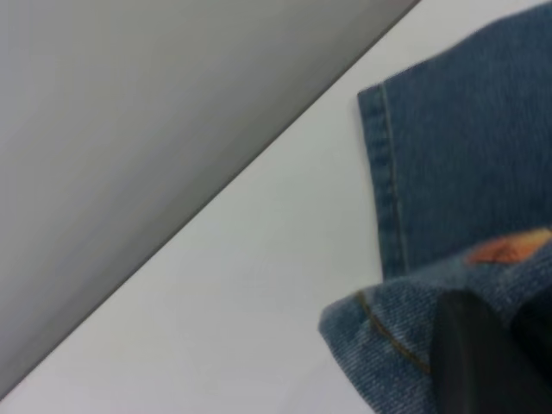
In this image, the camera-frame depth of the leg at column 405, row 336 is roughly 4in.
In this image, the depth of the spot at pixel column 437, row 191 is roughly 13in.
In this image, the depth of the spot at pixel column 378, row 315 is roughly 4in.
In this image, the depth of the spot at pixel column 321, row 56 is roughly 16in.
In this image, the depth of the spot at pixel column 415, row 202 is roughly 13in.
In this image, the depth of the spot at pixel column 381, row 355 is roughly 4in.
